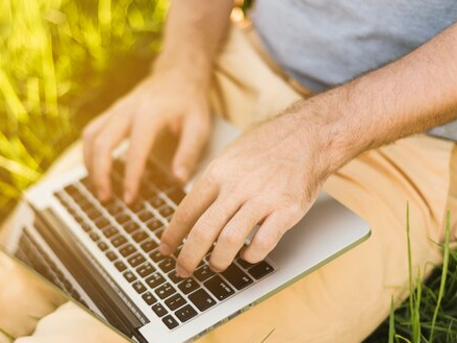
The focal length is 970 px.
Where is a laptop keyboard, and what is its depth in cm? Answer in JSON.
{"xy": [143, 246], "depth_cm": 87.9}
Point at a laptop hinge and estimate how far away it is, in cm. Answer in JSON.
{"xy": [90, 275], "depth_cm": 87.3}
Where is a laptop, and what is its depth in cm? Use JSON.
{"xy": [133, 255], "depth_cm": 87.1}
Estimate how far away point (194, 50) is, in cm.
102.0
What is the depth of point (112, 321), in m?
0.818
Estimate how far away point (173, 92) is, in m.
0.977
